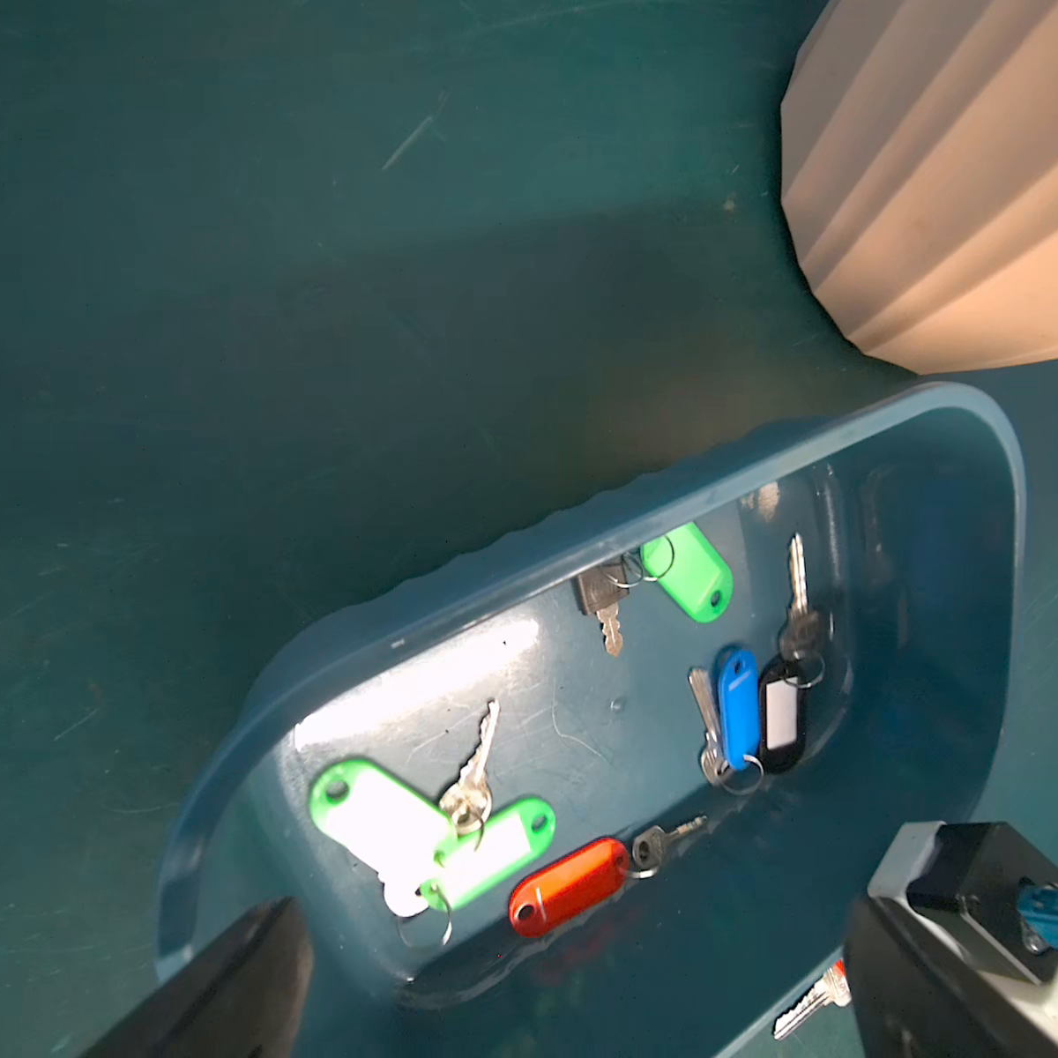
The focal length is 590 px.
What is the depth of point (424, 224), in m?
0.194
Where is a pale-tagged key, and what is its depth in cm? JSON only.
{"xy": [465, 802], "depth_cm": 20.1}
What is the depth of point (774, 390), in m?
0.248
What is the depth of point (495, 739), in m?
0.206
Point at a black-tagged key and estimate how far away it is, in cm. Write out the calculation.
Position in the image: (783, 696)
Edge pixels: (782, 772), (783, 658)
Size in pixels = √((783 − 782)² + (772 − 658)²) = 114 px
Real size ≈ 4.6 cm
Distance from the camera = focal length × real size / size in pixels = 590 × 4.6 / 114 = 23.8 cm
